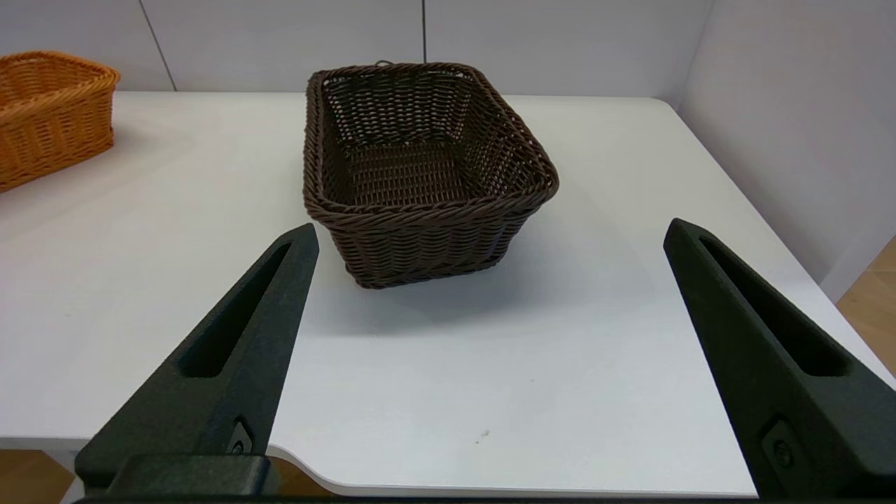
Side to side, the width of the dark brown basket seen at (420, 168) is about 200 millimeters.
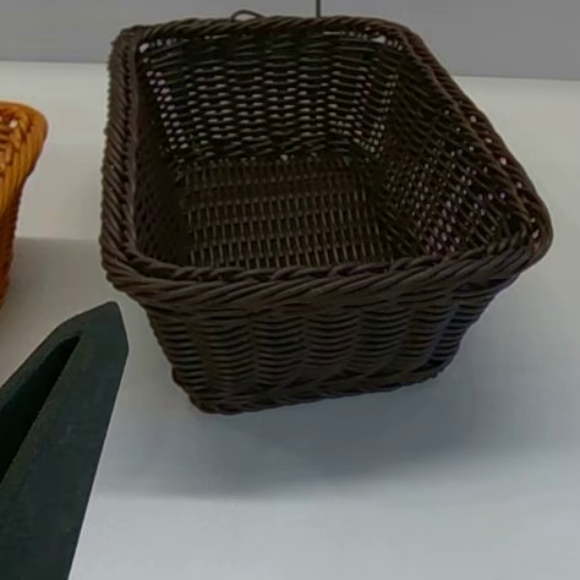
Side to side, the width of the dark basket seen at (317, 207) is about 198 millimeters.
